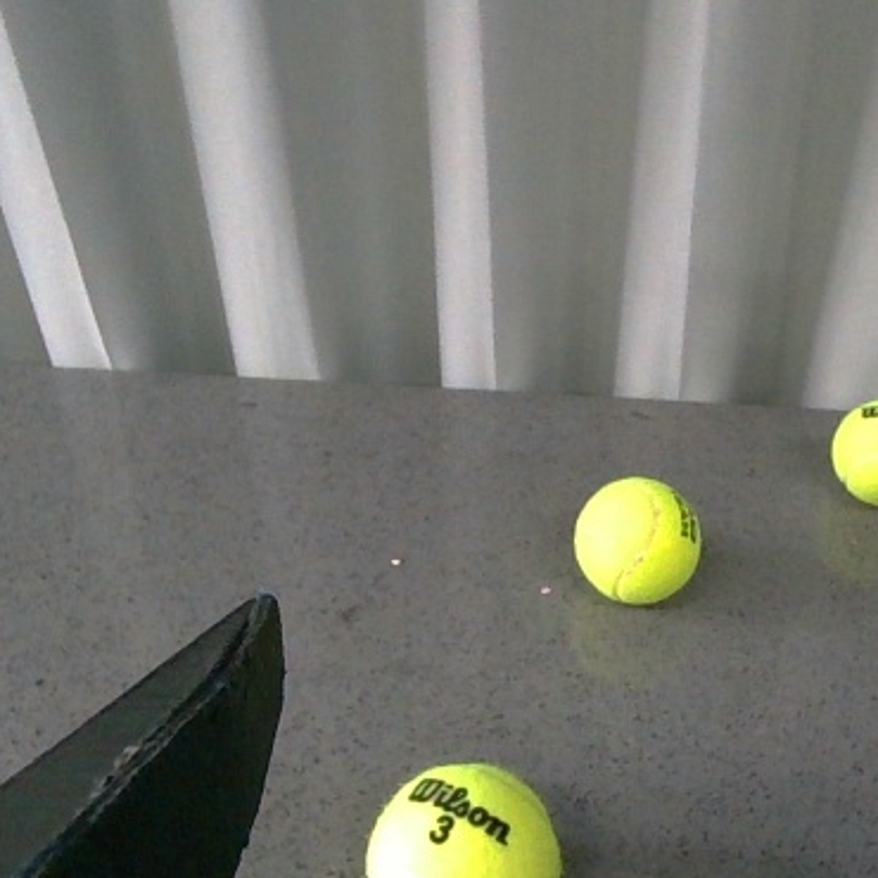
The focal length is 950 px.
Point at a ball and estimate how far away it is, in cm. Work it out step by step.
Location: (463, 853)
Edges: (366, 867), (561, 867)
Apparent size = 561 - 366 = 195 px
Real size ≈ 6.8 cm
Distance from the camera = focal length * real size / apparent size = 950 * 6.8 / 195 = 33.1 cm
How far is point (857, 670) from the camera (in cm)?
48.1
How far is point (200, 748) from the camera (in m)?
0.08
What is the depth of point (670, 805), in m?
0.40
